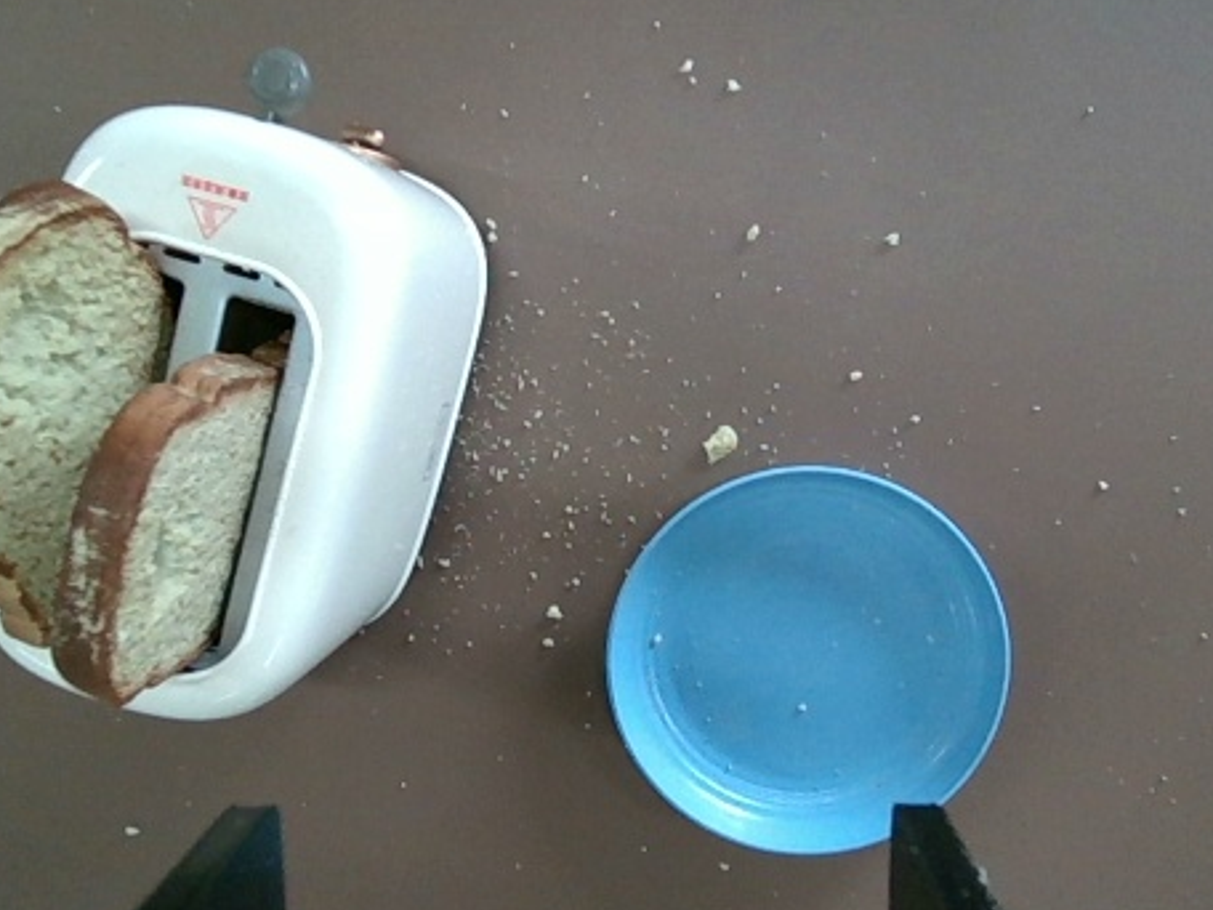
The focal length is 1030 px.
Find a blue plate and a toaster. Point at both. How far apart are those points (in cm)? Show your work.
Blue plate: pixel (809, 663), depth ≈ 52.2 cm
Toaster: pixel (283, 232), depth ≈ 35.1 cm
Offset across the image ≈ 27.6 cm
Depth offset = 52.2 − 35.1 = 17.1 cm
Total distance = √(offset across the image² + depth offset²) = √(27.6² + 17.1²) = 32.5 cm
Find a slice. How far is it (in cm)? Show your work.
Pixel: (163, 498)
Opposite edges: (112, 700), (201, 357)
Span in the image = √((201 − 112)² + (700 − 357)²) = 354 px
Real span ≈ 10.8 cm
Depth = focal length × real span ÷ span in the image = 1030 × 10.8 ÷ 354 = 31.4 cm
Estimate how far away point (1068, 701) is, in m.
0.525
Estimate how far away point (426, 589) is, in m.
0.530
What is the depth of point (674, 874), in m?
0.543
